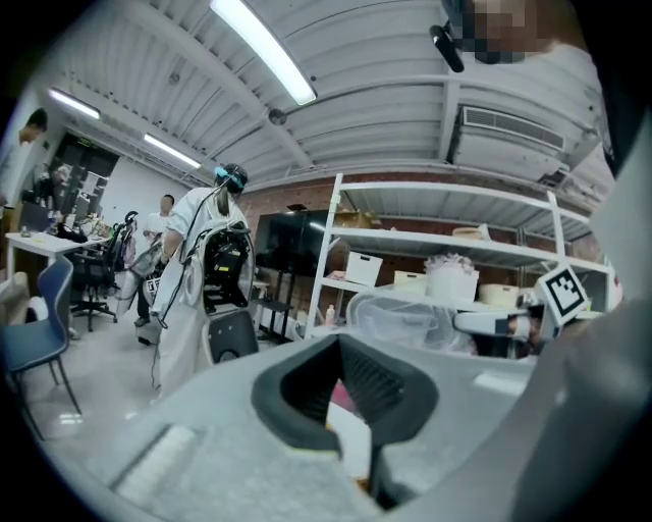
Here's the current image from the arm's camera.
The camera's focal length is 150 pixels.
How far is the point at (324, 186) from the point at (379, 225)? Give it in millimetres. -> 1217 mm
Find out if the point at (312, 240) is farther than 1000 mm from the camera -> Yes.
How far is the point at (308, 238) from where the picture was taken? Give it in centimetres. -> That's 151.4 cm.
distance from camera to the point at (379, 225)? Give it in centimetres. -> About 137.5 cm.
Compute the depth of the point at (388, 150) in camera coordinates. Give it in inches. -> Somewhere near 70.6 in.
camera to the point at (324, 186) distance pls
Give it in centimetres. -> About 213.3 cm.
